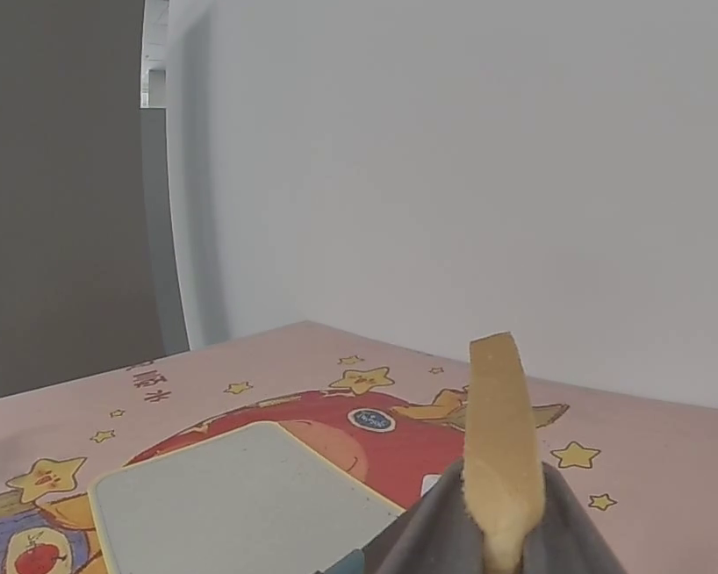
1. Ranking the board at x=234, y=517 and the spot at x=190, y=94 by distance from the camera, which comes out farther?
the spot at x=190, y=94
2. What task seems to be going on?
A gripper seems to be moving a long yellowish object near a pale board on a table.
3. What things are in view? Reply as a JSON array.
["long yellowish object", "gripper", "pale board with yellow edge", "pink cartoon-print surface with stars", "white wall or partition", "dark grey panel"]
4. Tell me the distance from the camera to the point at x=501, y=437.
~0.080 metres
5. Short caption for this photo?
Gripper holding a yellowish object over a cartoon-print surface
